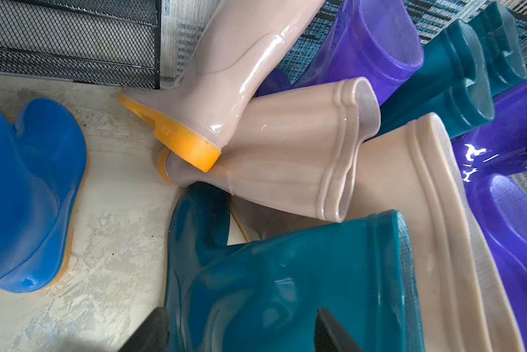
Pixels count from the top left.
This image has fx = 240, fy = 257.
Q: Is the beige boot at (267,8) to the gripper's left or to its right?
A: right
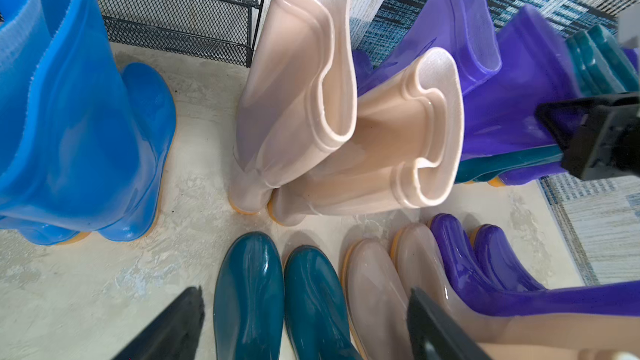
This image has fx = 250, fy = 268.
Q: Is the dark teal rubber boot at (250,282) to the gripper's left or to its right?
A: left
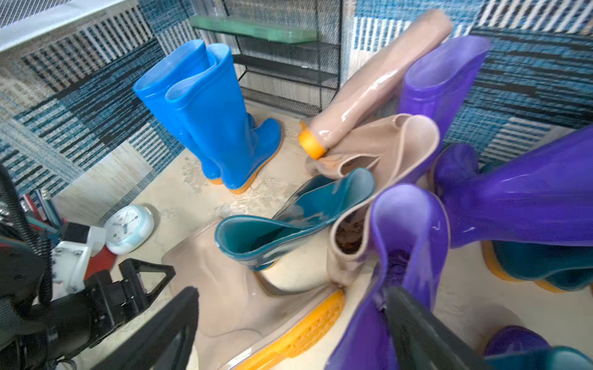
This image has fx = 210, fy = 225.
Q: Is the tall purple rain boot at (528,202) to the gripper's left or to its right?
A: right
